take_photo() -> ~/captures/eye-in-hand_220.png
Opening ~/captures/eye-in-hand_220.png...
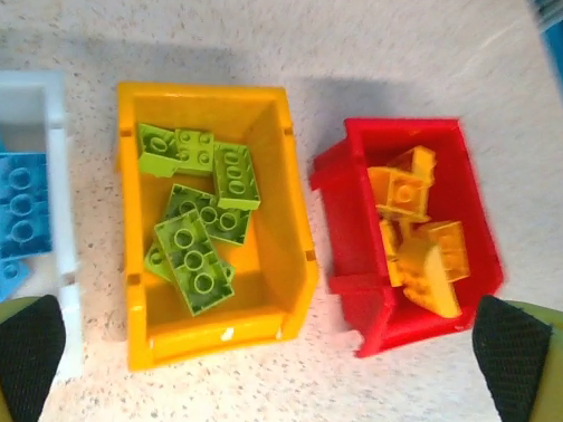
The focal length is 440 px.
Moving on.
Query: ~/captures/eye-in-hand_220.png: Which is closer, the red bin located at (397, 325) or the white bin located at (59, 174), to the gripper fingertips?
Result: the white bin
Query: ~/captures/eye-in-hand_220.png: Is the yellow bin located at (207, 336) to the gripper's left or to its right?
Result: left
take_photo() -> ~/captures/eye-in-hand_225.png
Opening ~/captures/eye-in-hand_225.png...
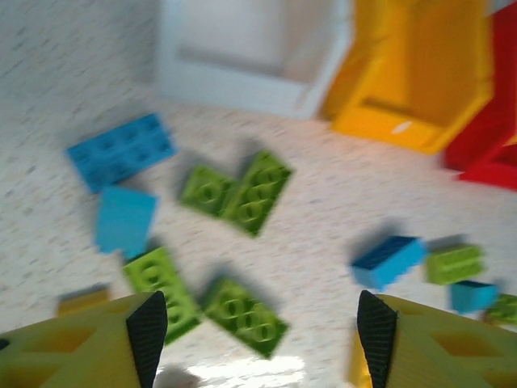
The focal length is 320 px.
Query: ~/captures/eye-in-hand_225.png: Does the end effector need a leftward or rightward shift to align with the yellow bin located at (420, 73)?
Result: right
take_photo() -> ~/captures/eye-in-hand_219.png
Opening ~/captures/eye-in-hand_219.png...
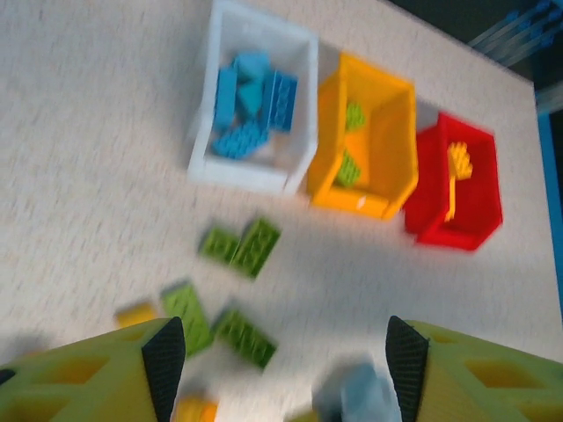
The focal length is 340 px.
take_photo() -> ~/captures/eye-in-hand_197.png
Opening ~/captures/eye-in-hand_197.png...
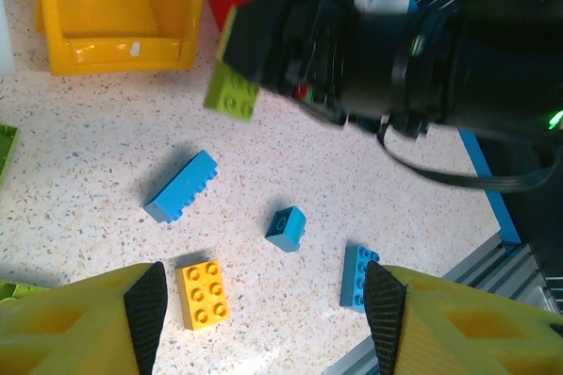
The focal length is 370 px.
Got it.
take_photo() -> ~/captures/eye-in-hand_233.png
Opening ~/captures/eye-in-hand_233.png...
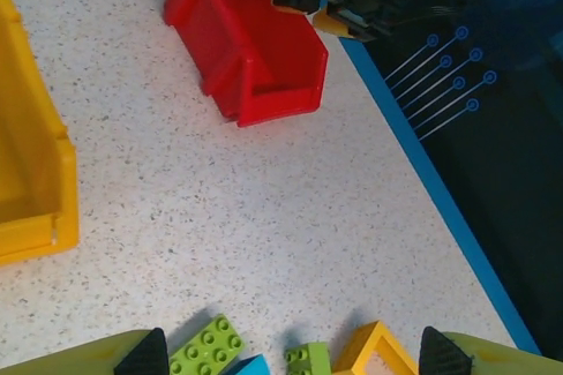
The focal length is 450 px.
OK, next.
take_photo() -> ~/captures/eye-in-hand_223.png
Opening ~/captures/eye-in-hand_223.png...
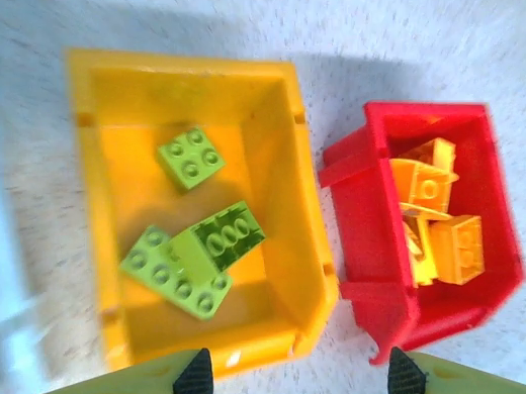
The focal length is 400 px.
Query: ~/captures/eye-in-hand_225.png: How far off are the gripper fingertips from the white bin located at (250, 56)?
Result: approx. 23.0 centimeters
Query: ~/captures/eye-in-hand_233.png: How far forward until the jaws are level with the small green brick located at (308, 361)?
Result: approx. 19.0 centimeters
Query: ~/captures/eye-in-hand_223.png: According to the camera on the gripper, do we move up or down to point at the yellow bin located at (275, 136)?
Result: up
